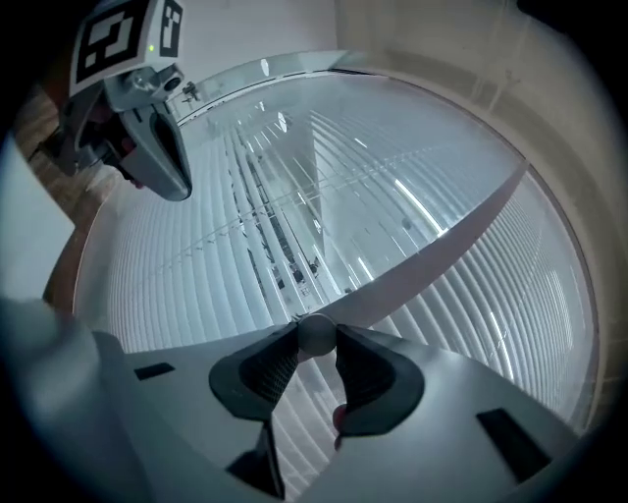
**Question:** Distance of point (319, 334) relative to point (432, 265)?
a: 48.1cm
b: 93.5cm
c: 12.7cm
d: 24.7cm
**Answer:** c

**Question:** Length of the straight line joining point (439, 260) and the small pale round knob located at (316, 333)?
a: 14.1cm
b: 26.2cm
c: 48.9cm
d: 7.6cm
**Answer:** a

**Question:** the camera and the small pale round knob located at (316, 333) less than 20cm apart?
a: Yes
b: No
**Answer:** a

